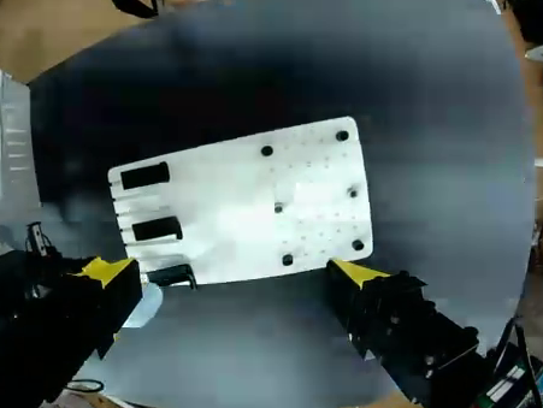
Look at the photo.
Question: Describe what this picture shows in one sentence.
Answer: Two black robot arms with yellow tips reach towards a white board with black pieces on it, lying on a dark, rounded table.

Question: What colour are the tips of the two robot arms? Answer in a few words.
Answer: Yellow

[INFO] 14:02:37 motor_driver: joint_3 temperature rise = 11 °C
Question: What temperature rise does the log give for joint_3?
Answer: The log gives a temperature rise of 11 °C for joint_3.

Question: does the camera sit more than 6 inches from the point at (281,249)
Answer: Yes

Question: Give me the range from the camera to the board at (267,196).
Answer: 10.6 inches

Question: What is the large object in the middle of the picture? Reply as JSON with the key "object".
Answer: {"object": "white board with black pieces on it"}

